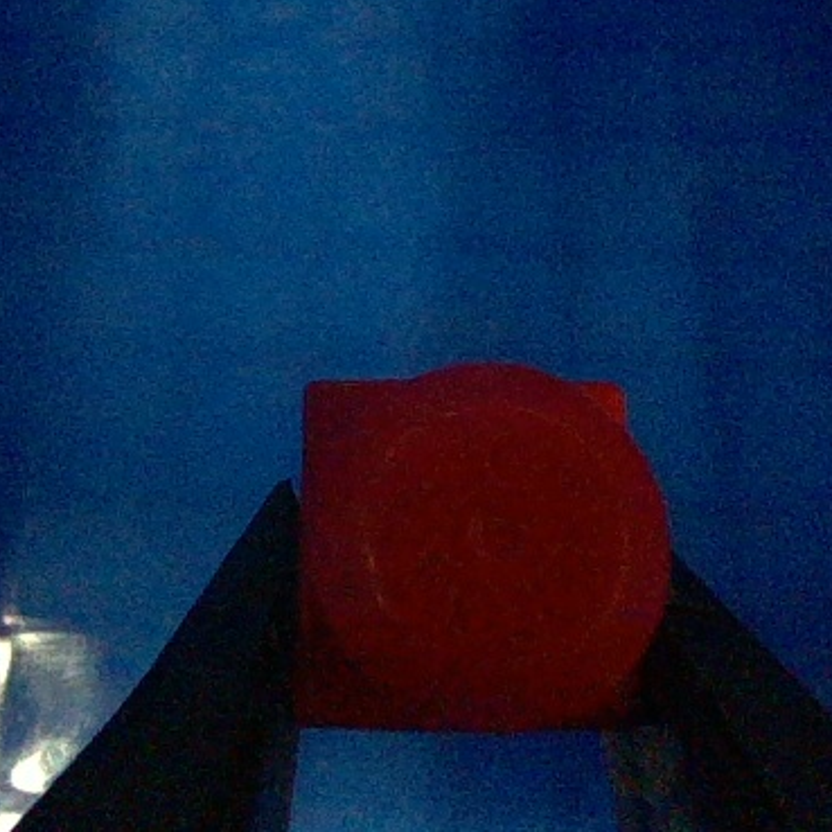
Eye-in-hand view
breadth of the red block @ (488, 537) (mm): 30
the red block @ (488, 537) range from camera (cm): 7.5
